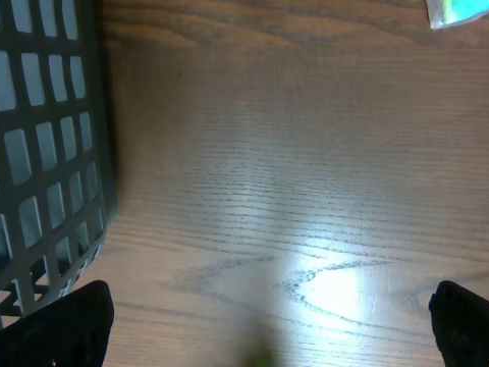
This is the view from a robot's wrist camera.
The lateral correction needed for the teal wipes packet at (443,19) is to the right.
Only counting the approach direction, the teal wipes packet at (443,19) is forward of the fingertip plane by 163 mm.
